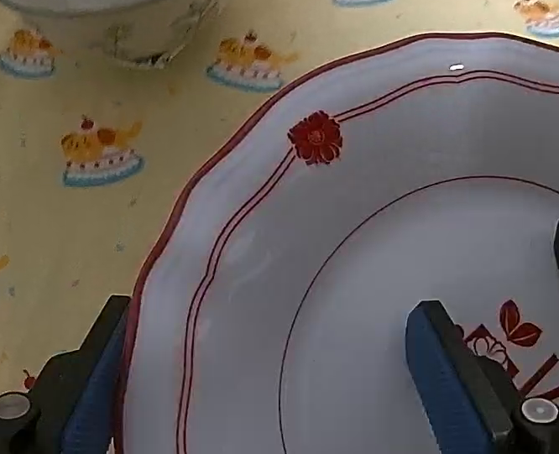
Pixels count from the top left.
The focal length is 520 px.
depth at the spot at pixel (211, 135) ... 22.2 centimetres.
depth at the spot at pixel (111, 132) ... 22.1 centimetres.
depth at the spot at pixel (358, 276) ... 12.7 centimetres.
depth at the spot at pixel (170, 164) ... 21.6 centimetres.
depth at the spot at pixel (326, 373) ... 12.2 centimetres.
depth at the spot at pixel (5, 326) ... 18.7 centimetres.
